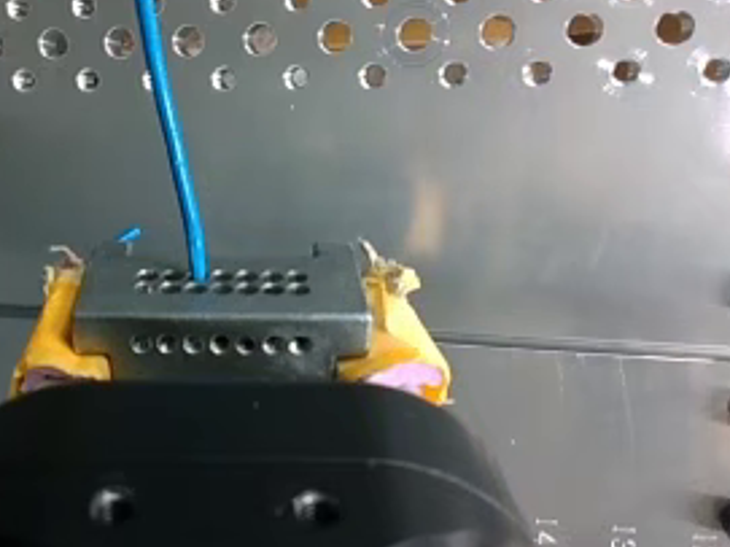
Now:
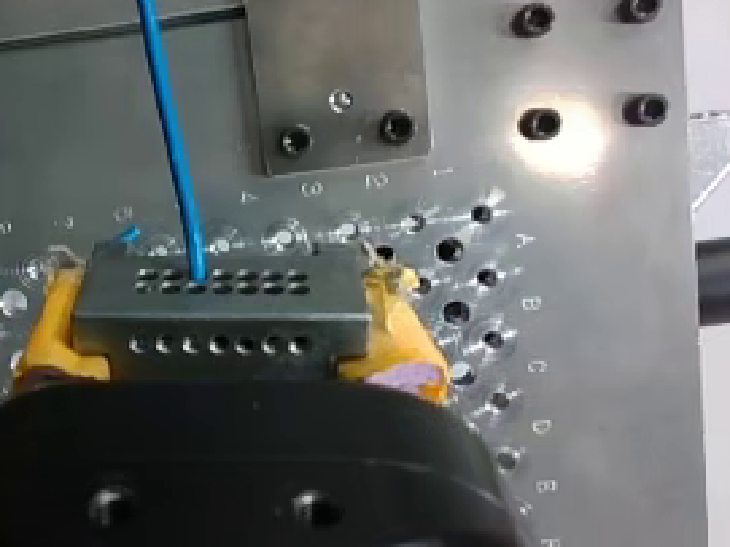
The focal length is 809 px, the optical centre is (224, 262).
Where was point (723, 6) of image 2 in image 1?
out of view
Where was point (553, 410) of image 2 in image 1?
out of view
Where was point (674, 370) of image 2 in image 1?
out of view
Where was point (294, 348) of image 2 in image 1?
moved
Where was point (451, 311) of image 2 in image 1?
out of view
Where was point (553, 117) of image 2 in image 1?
out of view
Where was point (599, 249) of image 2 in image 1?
out of view
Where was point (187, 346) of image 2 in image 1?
moved
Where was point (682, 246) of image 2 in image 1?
out of view
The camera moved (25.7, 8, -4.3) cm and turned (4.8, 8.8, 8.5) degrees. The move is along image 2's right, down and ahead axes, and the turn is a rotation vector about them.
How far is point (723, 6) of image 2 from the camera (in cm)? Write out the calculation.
Match in image 1: out of view, so can't triangulate
Depth: about 26.6 cm
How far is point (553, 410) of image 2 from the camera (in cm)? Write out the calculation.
Match in image 1: out of view, so can't triangulate
Depth: about 26.1 cm
